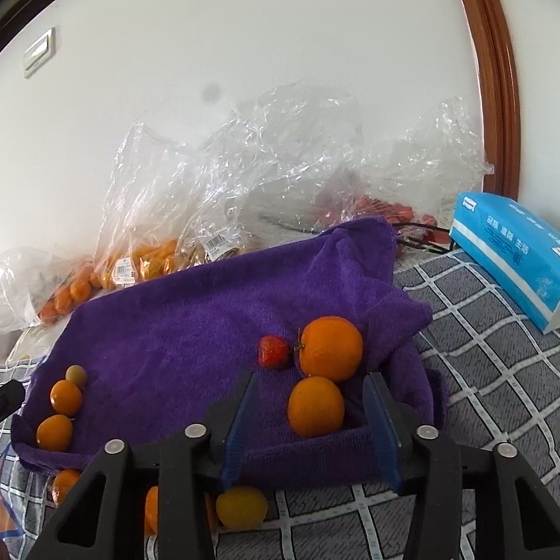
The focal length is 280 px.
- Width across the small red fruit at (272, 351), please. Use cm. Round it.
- 2 centimeters
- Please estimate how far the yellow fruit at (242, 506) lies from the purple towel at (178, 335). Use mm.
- 173 millimeters
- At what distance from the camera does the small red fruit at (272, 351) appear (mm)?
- 185 millimeters
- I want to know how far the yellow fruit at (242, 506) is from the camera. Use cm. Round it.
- 11 centimeters
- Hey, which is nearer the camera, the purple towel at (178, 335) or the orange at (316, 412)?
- The orange
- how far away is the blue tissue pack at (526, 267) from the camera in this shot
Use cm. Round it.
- 17 centimeters
